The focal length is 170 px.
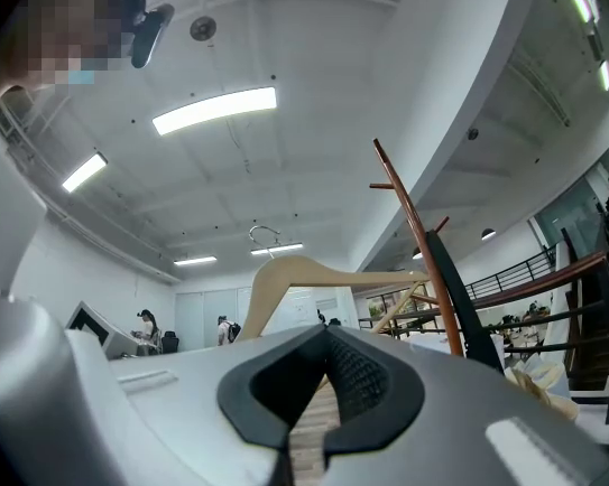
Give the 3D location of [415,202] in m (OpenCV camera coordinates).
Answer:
(1.214, -0.462, 1.598)

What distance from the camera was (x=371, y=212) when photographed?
2.512 meters

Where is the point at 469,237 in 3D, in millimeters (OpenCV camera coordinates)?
(5346, -181, 4007)

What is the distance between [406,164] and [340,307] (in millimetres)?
3768

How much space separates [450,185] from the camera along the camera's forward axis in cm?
307.3

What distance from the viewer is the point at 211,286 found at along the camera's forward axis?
4692mm

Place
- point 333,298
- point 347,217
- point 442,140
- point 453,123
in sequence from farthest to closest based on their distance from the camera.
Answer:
point 333,298 > point 347,217 > point 442,140 > point 453,123

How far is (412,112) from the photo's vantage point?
116.4 cm

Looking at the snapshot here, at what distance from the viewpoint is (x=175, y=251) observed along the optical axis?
175.90 inches

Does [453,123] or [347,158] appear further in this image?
[347,158]

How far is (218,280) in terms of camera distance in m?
4.755

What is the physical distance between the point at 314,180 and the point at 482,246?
18.000 feet

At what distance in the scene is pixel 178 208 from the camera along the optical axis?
3.391m

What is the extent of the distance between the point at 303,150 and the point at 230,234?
2.805 m

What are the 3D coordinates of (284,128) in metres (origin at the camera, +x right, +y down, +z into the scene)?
(-0.335, -1.680, 2.229)

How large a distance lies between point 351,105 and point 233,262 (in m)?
4.787

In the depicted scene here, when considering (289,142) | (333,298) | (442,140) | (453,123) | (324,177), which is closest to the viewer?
(453,123)

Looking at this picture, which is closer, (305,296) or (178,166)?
(178,166)

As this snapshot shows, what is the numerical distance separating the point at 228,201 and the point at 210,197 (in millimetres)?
374

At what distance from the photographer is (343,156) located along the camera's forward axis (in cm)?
270.4

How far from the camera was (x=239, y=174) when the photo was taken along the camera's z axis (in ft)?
9.571

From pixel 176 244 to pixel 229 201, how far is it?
2294 millimetres

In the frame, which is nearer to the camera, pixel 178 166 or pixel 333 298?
pixel 178 166
